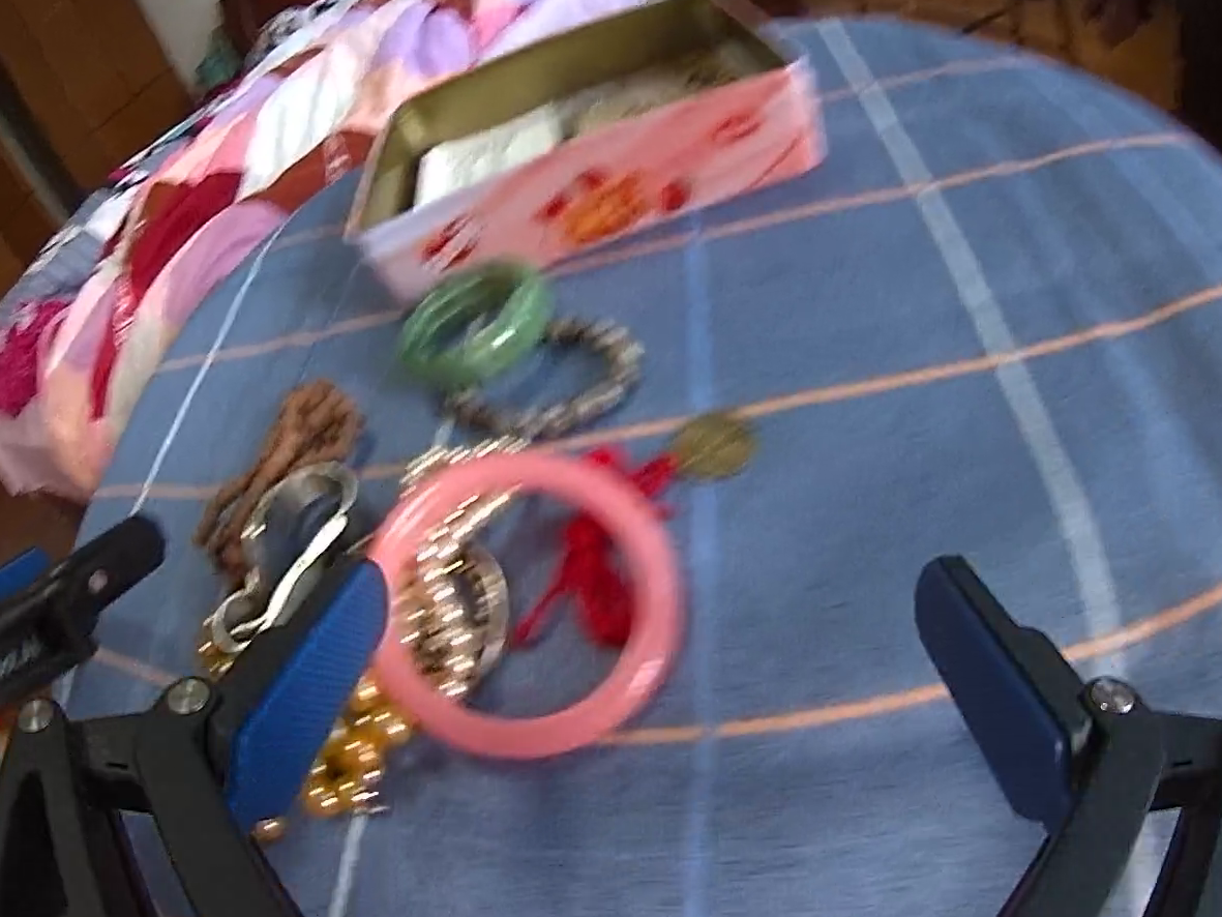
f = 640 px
Is the breadth of the brass coin at [713, 447] smaller than 4.7cm? Yes.
depth from camera for the brass coin at [713, 447]
Report lengths in centimeters. Number only. 17.7
i need the depth for the blue checked cloth
Report lengths in centimeters. Number only. 16.5
